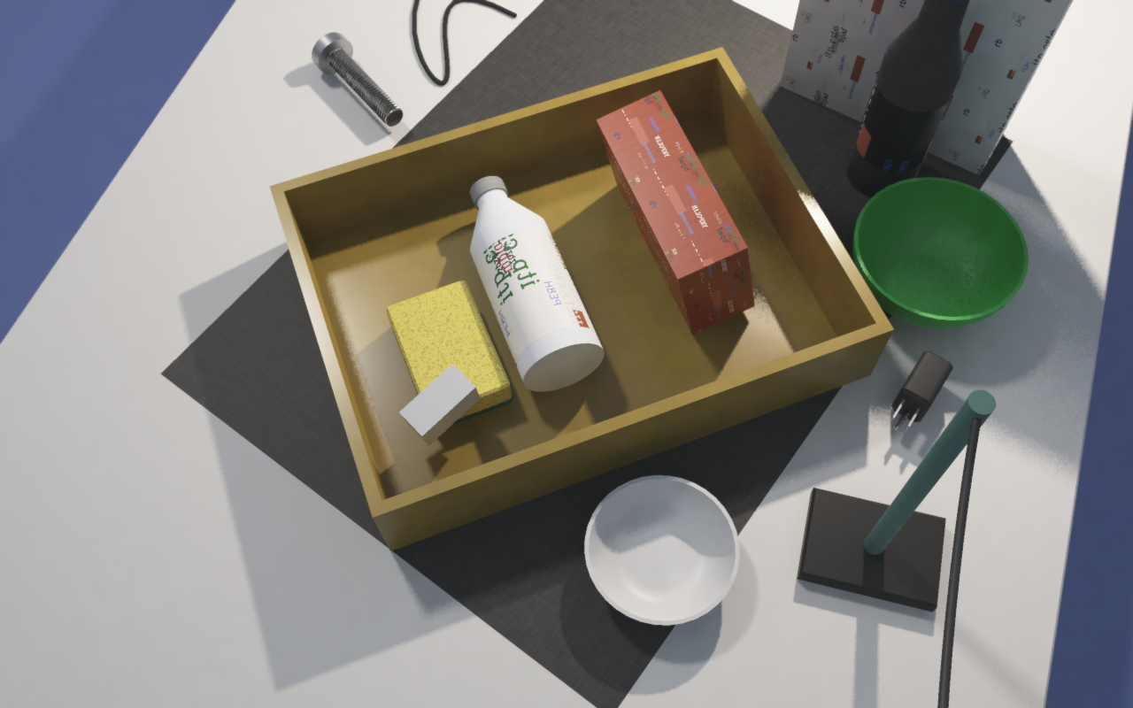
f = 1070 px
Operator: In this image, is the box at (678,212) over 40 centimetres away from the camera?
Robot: Yes
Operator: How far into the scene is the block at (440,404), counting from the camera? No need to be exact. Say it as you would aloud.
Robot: Seventy-eight centimetres
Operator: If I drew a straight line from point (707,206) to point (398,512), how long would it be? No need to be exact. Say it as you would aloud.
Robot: Thirty-two centimetres
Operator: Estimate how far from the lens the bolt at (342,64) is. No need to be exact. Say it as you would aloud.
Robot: Ninety-nine centimetres
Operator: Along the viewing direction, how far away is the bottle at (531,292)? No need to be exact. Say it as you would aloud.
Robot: Eighty-two centimetres
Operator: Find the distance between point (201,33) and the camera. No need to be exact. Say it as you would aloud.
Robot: Two hundred one centimetres
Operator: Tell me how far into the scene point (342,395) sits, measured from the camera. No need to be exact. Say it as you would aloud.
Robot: Seventy-seven centimetres
